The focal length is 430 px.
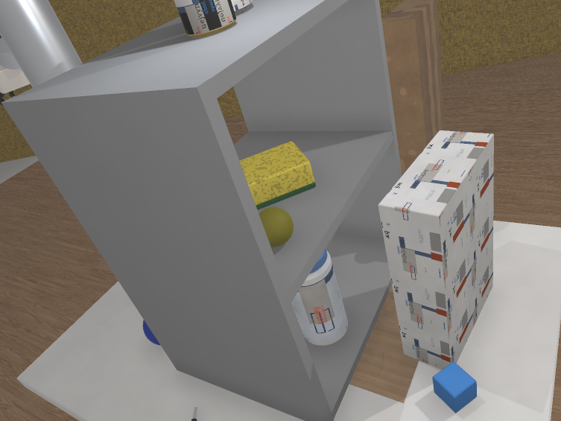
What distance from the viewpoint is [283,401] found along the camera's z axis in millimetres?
536

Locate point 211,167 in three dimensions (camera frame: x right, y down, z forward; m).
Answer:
(-0.052, -0.033, 0.330)

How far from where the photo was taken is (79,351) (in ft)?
2.469

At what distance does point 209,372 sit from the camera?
0.599 meters

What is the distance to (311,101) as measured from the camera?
2.148ft

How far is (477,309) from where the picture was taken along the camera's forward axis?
58.3 cm

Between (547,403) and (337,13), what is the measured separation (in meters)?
0.523

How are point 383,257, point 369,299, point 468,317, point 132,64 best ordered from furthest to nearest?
point 383,257 → point 369,299 → point 468,317 → point 132,64

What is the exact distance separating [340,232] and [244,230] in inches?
18.15

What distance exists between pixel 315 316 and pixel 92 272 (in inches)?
95.07

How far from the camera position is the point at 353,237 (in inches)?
30.67

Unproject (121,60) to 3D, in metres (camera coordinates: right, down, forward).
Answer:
(-0.161, -0.152, 0.442)

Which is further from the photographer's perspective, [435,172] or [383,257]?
[383,257]

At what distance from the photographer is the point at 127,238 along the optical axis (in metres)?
0.472

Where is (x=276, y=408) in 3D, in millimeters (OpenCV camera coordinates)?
(-5, 256, 562)

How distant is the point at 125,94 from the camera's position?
0.327 meters

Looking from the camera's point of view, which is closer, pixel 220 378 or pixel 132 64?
pixel 132 64

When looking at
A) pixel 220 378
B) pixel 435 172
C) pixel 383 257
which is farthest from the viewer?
pixel 383 257

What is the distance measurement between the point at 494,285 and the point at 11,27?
77.0cm

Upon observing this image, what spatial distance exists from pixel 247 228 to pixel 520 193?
7.311 ft

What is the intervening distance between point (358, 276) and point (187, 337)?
286mm

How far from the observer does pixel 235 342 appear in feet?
1.641
